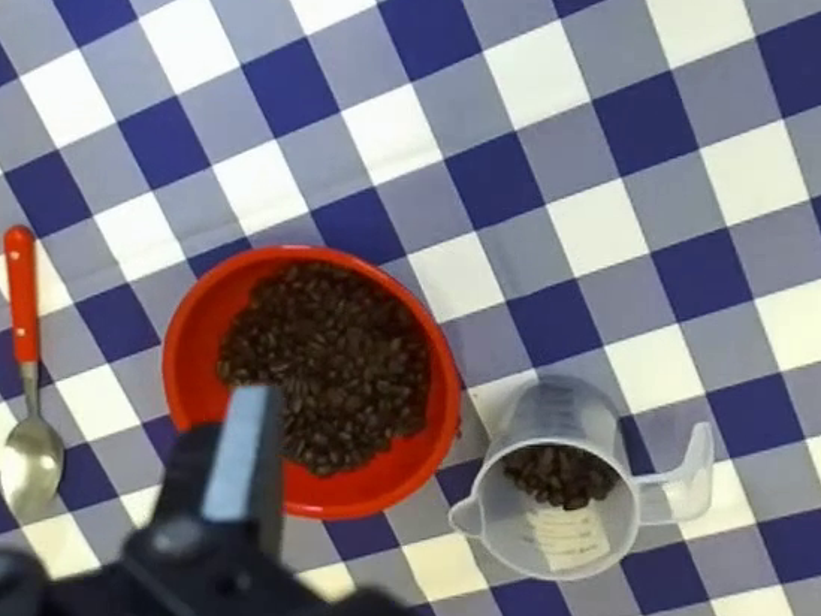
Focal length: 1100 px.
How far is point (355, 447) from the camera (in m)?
0.623
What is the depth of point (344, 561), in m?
0.685
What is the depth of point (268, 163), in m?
0.595
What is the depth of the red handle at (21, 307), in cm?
68.8
